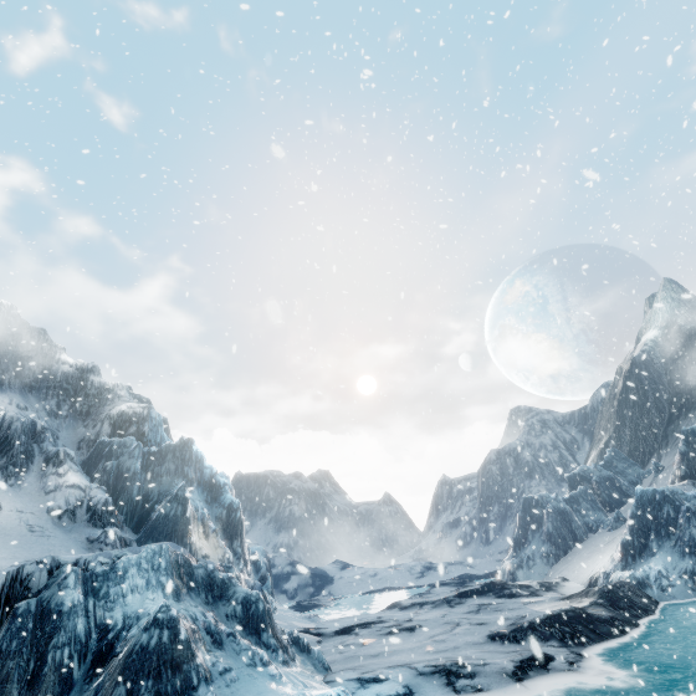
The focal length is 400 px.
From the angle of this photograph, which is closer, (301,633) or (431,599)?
(301,633)

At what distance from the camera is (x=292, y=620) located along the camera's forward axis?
2562 centimetres

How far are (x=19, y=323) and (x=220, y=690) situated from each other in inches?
1566

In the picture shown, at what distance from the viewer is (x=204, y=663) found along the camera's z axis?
1153 centimetres

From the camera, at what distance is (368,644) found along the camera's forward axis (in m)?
18.9

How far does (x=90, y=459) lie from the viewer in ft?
100

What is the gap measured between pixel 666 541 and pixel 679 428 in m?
22.9

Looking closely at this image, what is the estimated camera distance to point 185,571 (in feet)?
50.1

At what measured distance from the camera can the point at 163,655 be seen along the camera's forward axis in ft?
35.1

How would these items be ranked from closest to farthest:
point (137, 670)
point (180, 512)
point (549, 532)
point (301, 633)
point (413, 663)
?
point (137, 670)
point (413, 663)
point (301, 633)
point (180, 512)
point (549, 532)

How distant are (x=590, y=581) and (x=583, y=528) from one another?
1026 cm

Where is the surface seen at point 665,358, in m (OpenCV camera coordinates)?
(40.17, 1.39, 49.59)

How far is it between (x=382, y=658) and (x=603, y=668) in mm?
8316

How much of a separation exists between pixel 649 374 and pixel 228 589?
5452 centimetres

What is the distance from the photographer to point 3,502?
2207 centimetres

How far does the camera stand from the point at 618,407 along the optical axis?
4990 centimetres

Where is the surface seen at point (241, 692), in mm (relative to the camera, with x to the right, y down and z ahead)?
(-2940, 9592, 11087)

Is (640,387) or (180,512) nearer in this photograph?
(180,512)

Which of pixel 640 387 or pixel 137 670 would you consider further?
pixel 640 387

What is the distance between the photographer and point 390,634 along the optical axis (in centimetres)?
2034

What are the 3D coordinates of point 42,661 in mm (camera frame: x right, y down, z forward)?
(-8187, 8445, 10816)

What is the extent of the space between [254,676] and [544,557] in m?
32.1

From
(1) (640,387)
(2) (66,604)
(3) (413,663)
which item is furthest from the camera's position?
(1) (640,387)
